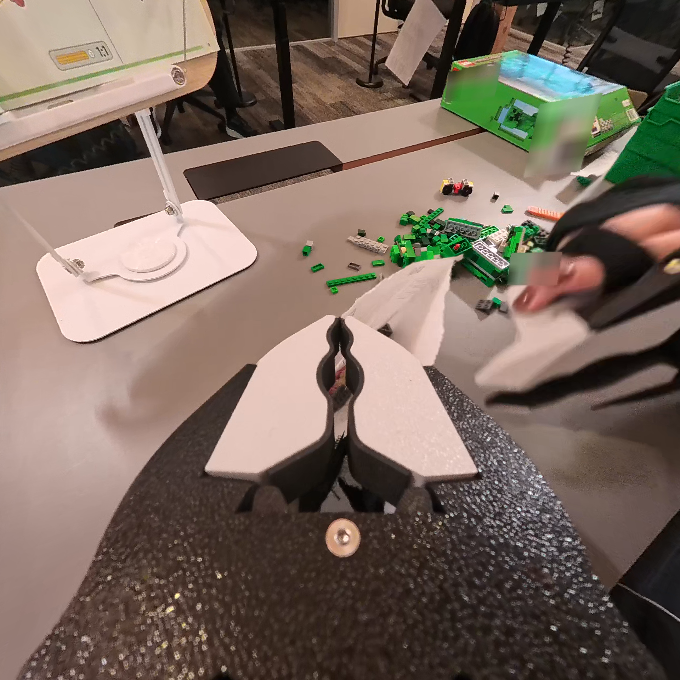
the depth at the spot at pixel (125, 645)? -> about 1.5 inches
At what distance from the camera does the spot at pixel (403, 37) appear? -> about 83.9 inches
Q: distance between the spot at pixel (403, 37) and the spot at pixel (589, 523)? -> about 121.2 inches
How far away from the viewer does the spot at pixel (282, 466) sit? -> about 2.6 inches
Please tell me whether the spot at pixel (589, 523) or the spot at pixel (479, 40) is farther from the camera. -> the spot at pixel (479, 40)
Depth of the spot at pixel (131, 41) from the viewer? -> about 9.3 inches
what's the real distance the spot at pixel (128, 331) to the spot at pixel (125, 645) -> about 13.3 inches
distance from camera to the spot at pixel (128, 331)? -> about 12.1 inches
